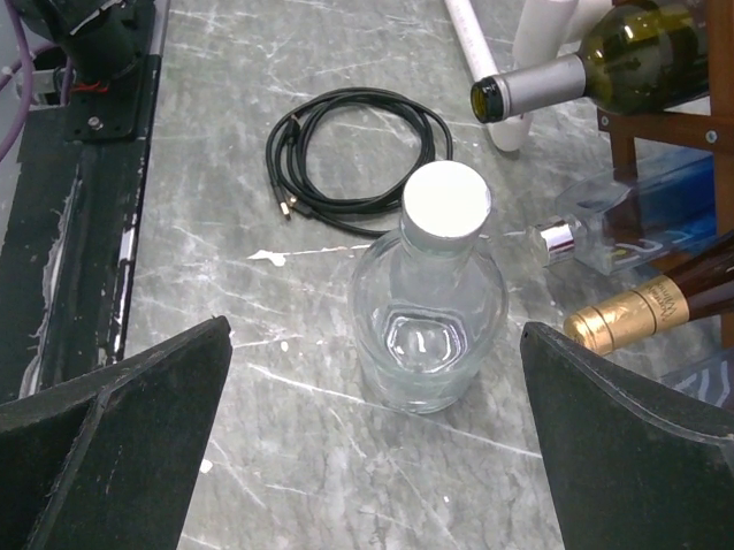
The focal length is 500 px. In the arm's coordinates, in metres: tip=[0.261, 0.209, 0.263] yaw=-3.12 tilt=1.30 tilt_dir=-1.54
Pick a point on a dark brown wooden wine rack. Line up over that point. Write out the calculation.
Dark brown wooden wine rack: at (733, 132)
Going straight down, the gripper lands at: (390, 435)
Offset right in the image ≈ 0.201 m
Offset up in the image ≈ 0.149 m
Image right, in the arm's axes = (cos(yaw), sin(yaw)) = (cos(-3.12), sin(-3.12)) = (-1.000, -0.022)
Image up, in the arm's axes = (-sin(yaw), cos(yaw)) = (0.022, -1.000)
Move = offset right · image right + offset up · image up = 0.201 · (-1.000, -0.022) + 0.149 · (0.022, -1.000) = (-0.198, -0.153) m
Goal = tip + move = (0.261, 0.209) + (-0.198, -0.153) = (0.063, 0.056) m
Length of the move = √((-0.198)² + (-0.153)²) = 0.250 m
Lined up to begin with (within 0.02 m)? 0.250 ≥ 0.02, so no
